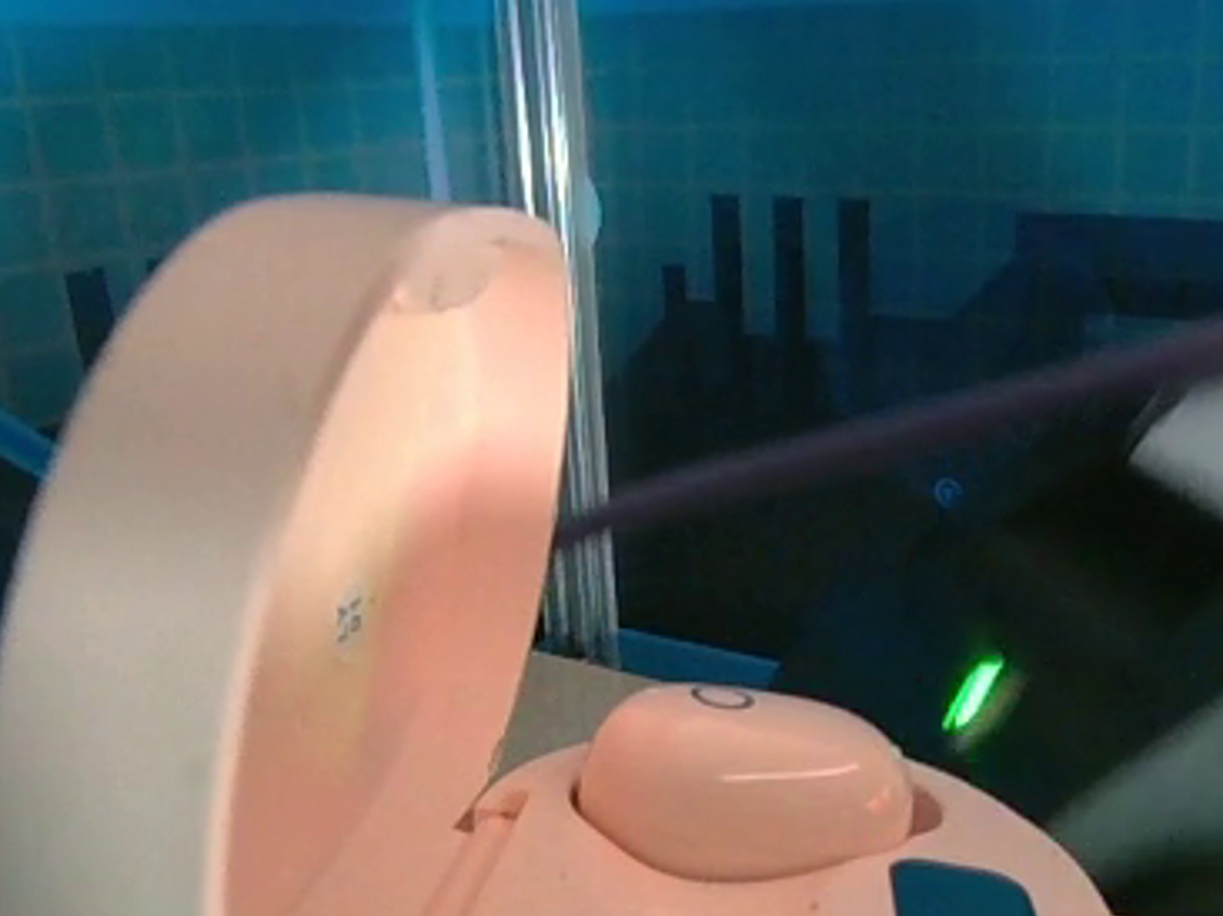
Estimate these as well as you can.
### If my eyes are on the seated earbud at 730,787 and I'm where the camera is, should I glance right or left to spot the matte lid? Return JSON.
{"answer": "left"}

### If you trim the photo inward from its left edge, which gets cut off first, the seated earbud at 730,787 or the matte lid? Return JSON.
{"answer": "the matte lid"}

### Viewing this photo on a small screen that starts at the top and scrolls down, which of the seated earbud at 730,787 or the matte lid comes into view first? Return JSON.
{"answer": "the matte lid"}

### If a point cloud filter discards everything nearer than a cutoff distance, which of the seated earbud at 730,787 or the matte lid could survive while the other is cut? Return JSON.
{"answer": "the seated earbud"}

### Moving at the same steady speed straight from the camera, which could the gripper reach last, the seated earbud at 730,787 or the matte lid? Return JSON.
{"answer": "the seated earbud"}

